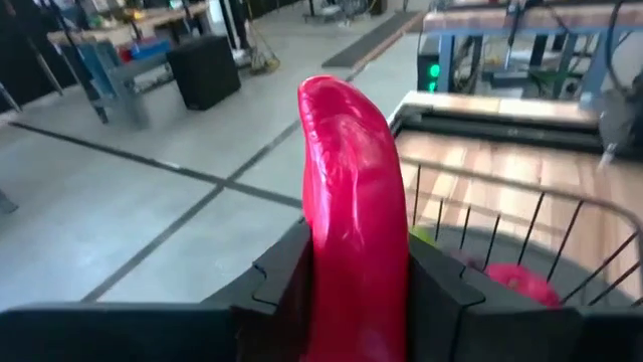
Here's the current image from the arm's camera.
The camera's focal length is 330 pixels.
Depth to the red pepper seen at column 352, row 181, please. ~8.6cm
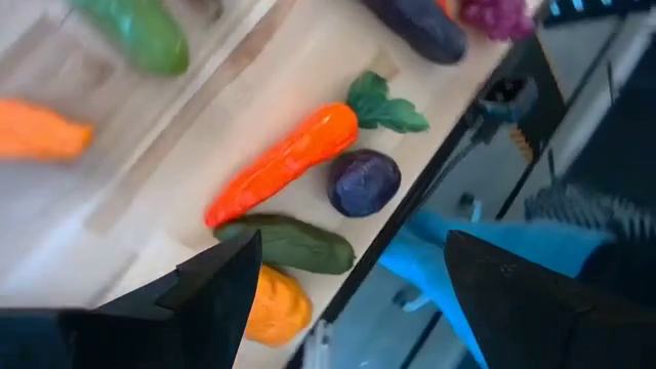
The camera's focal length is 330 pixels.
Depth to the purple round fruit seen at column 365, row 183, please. ~28.0cm
